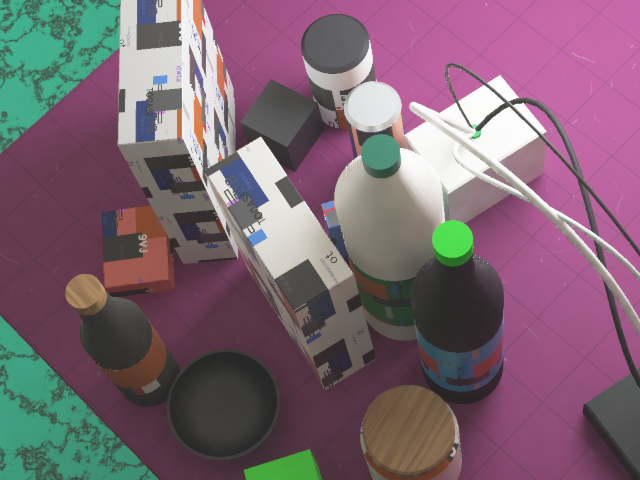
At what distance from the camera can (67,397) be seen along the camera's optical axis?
221.0 centimetres

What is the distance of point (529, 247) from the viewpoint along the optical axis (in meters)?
1.331

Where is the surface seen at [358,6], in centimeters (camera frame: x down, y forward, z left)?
(-24.9, 146.2, -4.1)

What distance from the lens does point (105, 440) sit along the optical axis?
2174mm

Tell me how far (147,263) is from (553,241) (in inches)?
15.56

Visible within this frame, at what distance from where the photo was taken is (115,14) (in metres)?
2.492

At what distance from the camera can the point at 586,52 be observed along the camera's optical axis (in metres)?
1.408

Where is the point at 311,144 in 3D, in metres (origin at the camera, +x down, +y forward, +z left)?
(-0.097, 1.397, 0.009)

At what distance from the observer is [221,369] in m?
1.308

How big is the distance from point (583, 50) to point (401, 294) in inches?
14.91

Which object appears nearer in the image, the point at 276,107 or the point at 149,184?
the point at 149,184

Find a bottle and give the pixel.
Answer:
[388, 228]

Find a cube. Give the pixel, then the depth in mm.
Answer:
(284, 123), 1353 mm

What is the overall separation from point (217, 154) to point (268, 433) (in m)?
0.265

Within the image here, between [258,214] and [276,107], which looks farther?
[276,107]

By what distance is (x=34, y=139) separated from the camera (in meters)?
1.445

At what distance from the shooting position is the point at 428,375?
1.248 metres

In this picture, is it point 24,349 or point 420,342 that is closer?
point 420,342

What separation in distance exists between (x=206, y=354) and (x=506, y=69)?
1.401 ft
